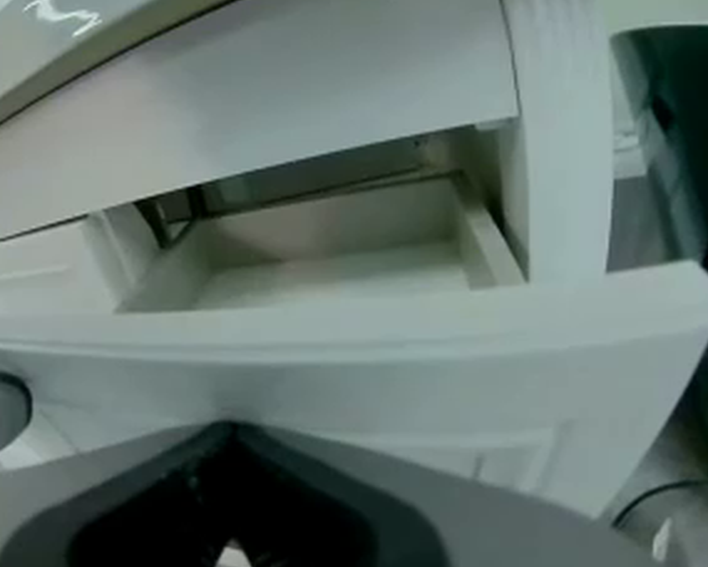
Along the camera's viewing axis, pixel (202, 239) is 12.7 inches out.
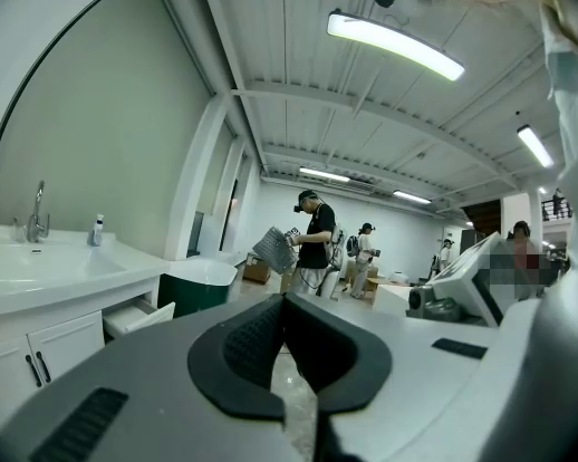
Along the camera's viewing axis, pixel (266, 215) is 167.4 inches out.
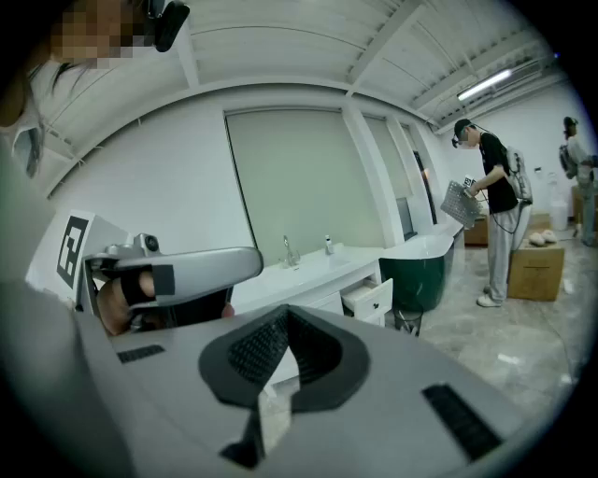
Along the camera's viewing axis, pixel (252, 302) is 23.2 inches out.
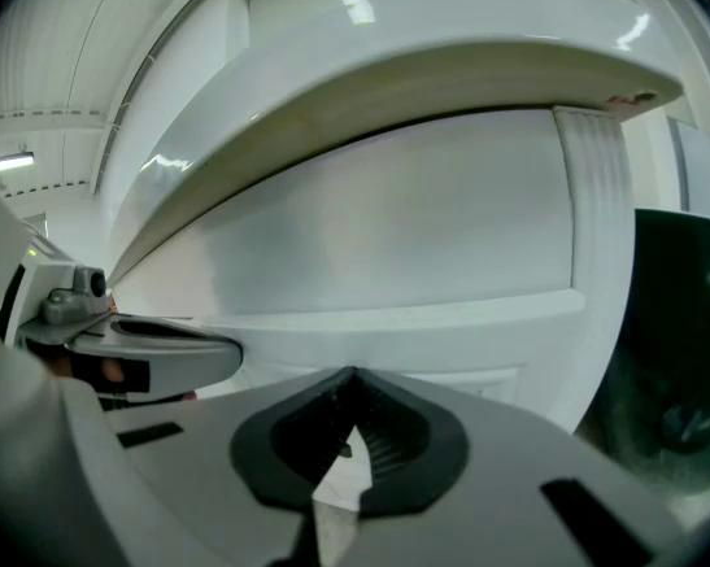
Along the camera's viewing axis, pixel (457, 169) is 2.8 inches out.
